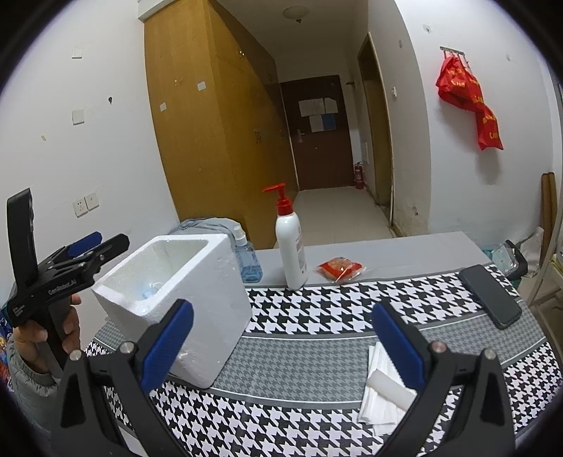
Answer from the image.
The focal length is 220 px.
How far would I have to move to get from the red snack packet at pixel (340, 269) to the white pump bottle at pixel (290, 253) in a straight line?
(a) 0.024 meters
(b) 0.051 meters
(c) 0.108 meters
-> (c) 0.108 meters
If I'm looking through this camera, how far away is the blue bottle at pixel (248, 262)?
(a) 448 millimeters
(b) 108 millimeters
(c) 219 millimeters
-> (a) 448 millimeters
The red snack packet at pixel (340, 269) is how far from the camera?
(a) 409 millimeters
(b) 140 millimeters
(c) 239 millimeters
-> (a) 409 millimeters
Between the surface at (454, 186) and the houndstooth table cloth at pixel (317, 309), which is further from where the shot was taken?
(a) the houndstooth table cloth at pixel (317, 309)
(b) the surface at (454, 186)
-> (b) the surface at (454, 186)
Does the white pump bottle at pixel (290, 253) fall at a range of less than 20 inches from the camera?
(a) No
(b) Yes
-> (b) Yes
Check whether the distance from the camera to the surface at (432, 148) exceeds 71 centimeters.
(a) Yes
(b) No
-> (a) Yes
